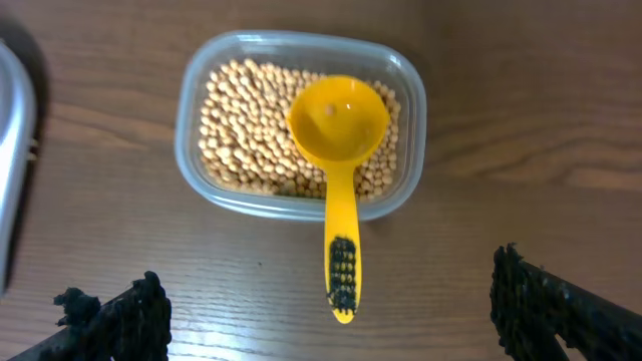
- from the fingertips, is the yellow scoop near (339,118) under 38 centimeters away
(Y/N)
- Y
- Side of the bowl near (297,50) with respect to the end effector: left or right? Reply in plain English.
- The side of the gripper that the bowl near (297,50) is on is the left.
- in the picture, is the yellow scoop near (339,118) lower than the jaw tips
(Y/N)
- N.
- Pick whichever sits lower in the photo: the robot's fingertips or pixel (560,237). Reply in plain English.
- The robot's fingertips are lower in the photo.
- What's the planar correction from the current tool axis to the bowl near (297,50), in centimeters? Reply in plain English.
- The alignment correction needed for the bowl near (297,50) in the gripper's own frame is 1.5 centimeters left and 5.8 centimeters up.
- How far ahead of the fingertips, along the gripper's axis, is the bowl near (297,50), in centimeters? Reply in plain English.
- The forward offset of the bowl near (297,50) from the gripper's fingertips along the gripper's axis is 17.0 centimeters.
